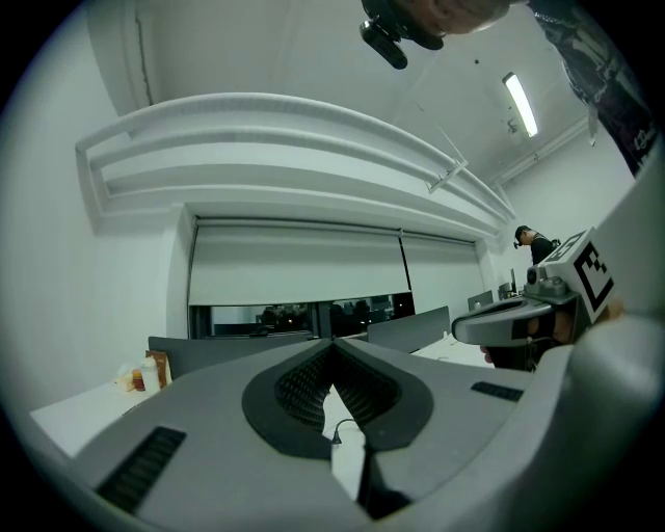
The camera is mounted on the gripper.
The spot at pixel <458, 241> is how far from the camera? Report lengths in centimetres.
182.7 centimeters.
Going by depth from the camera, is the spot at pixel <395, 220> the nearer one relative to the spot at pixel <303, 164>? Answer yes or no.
No.
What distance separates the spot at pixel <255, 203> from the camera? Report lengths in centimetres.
89.9 centimeters.
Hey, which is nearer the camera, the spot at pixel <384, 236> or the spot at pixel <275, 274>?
The spot at pixel <275, 274>.
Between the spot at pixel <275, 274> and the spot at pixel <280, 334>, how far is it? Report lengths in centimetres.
42.6 centimeters.
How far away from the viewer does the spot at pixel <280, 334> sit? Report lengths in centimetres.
103.5 centimeters.
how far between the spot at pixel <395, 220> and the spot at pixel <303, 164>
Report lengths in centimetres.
88.2 centimeters.
